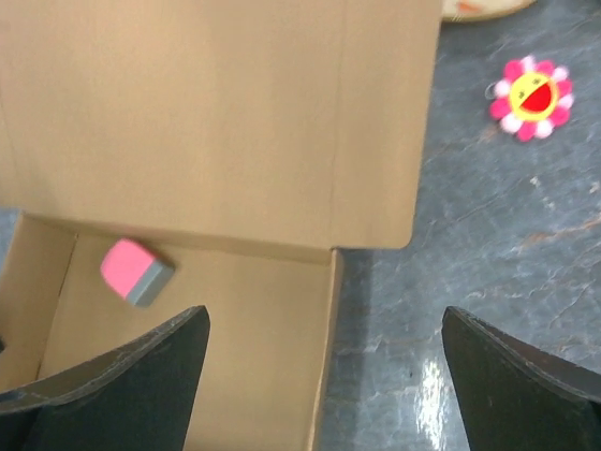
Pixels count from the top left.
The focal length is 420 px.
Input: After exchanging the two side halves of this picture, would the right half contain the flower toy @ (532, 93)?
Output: no
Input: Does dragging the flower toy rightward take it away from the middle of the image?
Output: yes
